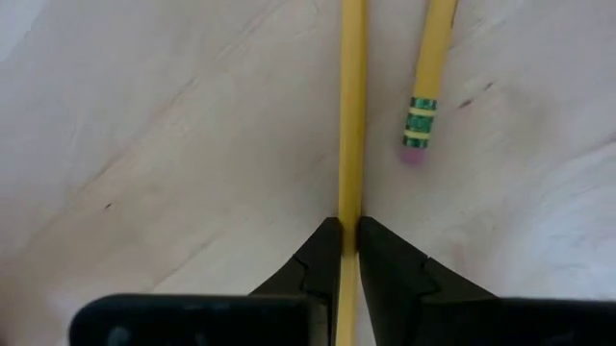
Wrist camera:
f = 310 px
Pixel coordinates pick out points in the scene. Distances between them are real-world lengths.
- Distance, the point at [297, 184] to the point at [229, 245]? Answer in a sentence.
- The point at [297, 184] and the point at [229, 245] sit about 3.8 cm from each other.
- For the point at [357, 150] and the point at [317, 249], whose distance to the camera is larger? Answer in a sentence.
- Comparing the point at [357, 150] with the point at [317, 249], the object at greater depth is the point at [357, 150].
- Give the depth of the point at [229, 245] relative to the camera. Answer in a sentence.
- Along the camera's viewing axis, the point at [229, 245] is 12.0 cm out.
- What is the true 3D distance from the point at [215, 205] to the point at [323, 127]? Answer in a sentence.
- A straight line from the point at [215, 205] to the point at [323, 127] would be 5.0 cm long.
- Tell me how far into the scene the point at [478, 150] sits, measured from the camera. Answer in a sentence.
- The camera's distance to the point at [478, 150] comes out to 9.5 cm.
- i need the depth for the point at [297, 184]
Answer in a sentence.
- The depth at the point at [297, 184] is 10.6 cm.
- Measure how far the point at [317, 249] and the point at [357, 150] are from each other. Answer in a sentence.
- A straight line from the point at [317, 249] to the point at [357, 150] would be 3.6 cm long.
